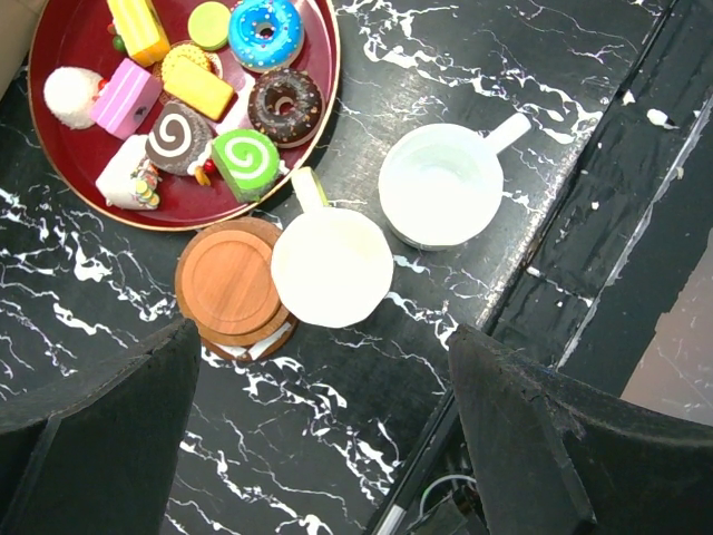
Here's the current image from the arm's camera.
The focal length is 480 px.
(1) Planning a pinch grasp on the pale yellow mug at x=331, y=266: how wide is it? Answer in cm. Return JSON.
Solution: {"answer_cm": 8.2}
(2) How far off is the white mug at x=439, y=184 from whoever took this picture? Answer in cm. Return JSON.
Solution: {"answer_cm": 34.4}
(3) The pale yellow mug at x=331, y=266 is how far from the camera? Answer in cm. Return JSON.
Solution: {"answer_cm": 33.0}
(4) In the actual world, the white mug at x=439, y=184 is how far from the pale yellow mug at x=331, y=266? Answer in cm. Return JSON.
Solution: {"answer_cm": 9.8}
